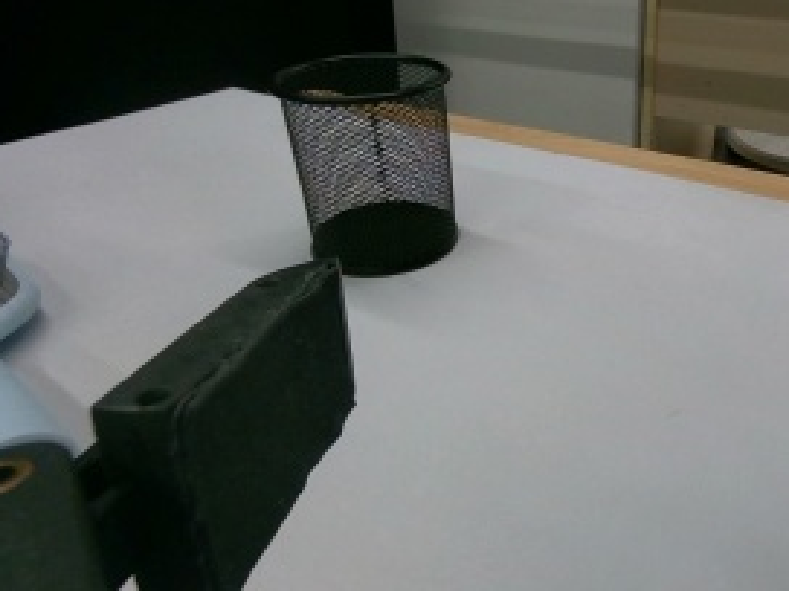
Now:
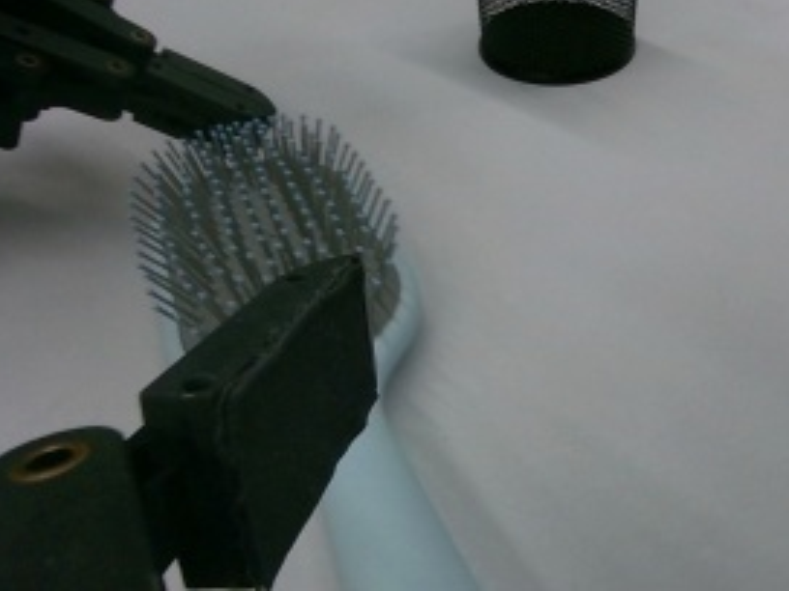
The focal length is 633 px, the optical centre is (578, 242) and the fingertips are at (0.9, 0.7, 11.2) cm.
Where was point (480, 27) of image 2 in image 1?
[311, 234]
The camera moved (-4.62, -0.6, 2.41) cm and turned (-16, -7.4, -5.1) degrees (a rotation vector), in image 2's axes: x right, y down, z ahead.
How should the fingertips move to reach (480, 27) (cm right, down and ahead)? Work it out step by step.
Match in image 1: (311, 234)
Lens distortion: small
With the camera's turn undone = (311, 234) rotated by (16, 7.4, 5.1) degrees = (403, 36)
Parallax in x = 403 - 480 = -77 px
Pixels from centre = 403 - 578 = -175 px
Depth = (focal length · move right - pixels from centre · move ahead) / parallax = (633 · (-4.62) - (-175) · 2.41) / (-77) = (-2924.46 - (-421.75)) / (-77) = -2502.71 / (-77) = 32.5 cm
Right of the camera = (x - centre x) · depth / focal length = (480 - 578) · 32.5 / 633 = -5.0 cm
Down from the camera = (y - centre y) · depth / focal length = (27 - 242) · 32.5 / 633 = -11.0 cm
Offset = (right, down, depth) - fingertips = (-5.0, -11.0, 32.5) - (0.9, 0.7, 11.2) = (-5.9, -11.7, 21.3) cm
Between the fingers? no
